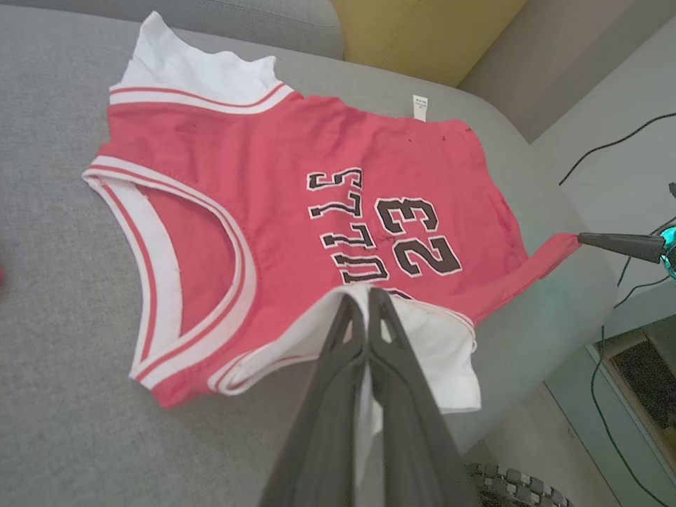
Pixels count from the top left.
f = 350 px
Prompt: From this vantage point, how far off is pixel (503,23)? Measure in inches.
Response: 28.0 inches

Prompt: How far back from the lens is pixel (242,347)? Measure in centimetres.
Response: 21.2 centimetres

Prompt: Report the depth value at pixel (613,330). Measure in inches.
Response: 28.2 inches

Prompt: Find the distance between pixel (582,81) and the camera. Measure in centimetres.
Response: 77.9 centimetres

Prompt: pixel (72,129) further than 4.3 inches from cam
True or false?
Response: True

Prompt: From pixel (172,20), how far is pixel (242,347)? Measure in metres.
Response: 0.484 metres

